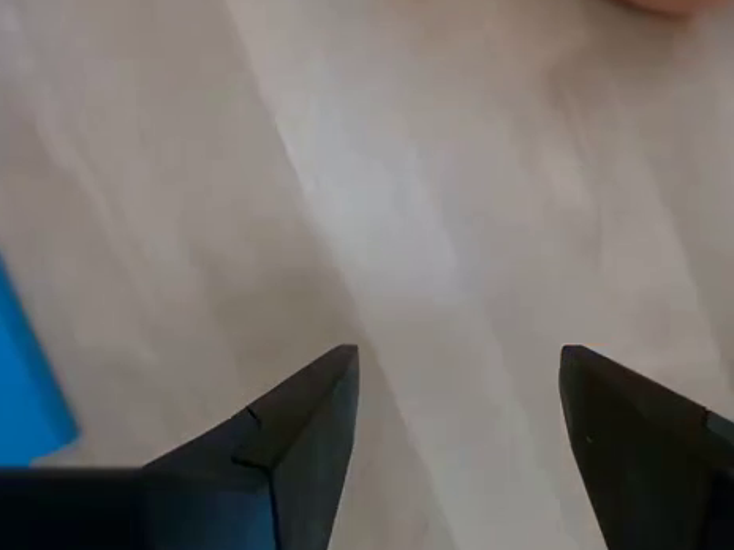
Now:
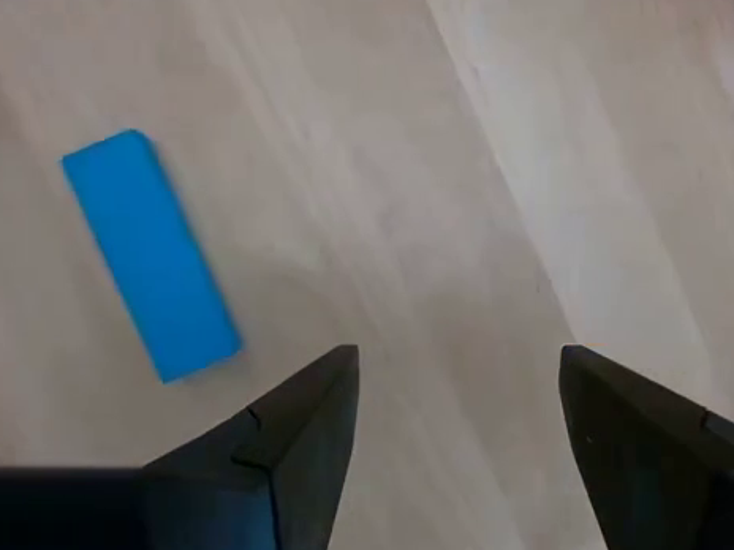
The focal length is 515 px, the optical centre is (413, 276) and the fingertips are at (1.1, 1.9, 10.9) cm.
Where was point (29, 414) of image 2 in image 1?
out of view
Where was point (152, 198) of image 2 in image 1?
out of view
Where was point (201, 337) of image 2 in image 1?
[28, 427]
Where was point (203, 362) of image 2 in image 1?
[33, 454]
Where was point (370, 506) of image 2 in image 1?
out of view
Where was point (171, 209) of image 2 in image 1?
[4, 312]
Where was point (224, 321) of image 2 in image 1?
[57, 416]
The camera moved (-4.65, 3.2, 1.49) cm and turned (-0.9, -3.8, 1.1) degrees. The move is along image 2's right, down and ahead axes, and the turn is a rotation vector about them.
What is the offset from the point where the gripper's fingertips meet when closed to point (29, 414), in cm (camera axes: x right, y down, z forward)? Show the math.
In image 1: out of view, so can't triangulate
Depth by eye ≈ 16.3 cm
Right of the camera ≈ -12.4 cm
Down from the camera ≈ 4.5 cm
Offset = (right, down, depth) − fingertips = (-12.4, 4.5, 16.3) − (1.1, 1.9, 10.9) = (-13.5, 2.6, 5.4) cm
Would the fingertips close on that exact spot? no
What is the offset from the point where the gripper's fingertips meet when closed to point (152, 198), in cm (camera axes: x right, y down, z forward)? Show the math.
In image 1: out of view, so can't triangulate
Depth by eye ≈ 15.8 cm
Right of the camera = (x − centre x) × depth / focal length = (152 − 413) × 15.8 / 515 = -8.0 cm
Down from the camera = (y − centre y) × depth / focal length = (198 − 276) × 15.8 / 515 = -2.4 cm
Offset = (right, down, depth) − fingertips = (-8.0, -2.4, 15.8) − (1.1, 1.9, 10.9) = (-9.1, -4.3, 4.9) cm
Would the fingertips close on that exact spot? no
